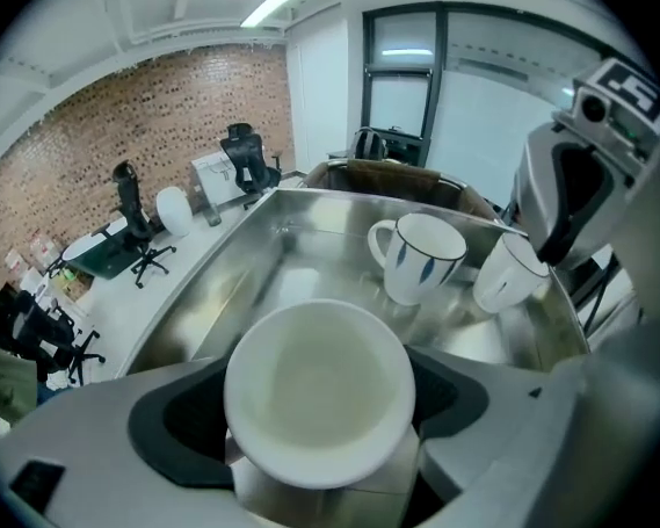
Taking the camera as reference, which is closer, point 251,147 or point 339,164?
point 339,164

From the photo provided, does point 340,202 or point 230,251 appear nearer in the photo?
point 230,251

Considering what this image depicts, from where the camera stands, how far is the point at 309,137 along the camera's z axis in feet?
8.52

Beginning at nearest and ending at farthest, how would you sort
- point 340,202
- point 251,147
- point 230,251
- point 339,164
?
point 230,251 → point 340,202 → point 339,164 → point 251,147

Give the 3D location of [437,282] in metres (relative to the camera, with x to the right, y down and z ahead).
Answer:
(0.107, 0.018, 0.160)

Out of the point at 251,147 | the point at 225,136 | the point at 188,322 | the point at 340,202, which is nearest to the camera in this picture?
the point at 188,322

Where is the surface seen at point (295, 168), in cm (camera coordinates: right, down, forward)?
(-68.9, -196.2, 329.4)

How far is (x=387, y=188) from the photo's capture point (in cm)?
51.5

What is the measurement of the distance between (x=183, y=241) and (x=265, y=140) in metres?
2.13

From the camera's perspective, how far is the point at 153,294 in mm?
1311

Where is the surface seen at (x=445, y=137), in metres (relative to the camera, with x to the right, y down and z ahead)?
(1.296, -1.386, 1.510)

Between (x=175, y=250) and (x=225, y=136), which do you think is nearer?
(x=175, y=250)

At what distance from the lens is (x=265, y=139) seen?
2.52 metres

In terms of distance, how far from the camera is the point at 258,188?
1940 millimetres

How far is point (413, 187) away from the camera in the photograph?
48.9 centimetres

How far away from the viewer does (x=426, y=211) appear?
0.25 m

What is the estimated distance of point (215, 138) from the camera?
1956 millimetres

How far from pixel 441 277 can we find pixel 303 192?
0.773 feet

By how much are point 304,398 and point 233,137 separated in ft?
7.17

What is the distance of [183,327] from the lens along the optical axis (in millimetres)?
136

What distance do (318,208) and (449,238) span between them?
8.10 inches

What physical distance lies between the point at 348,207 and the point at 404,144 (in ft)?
7.53
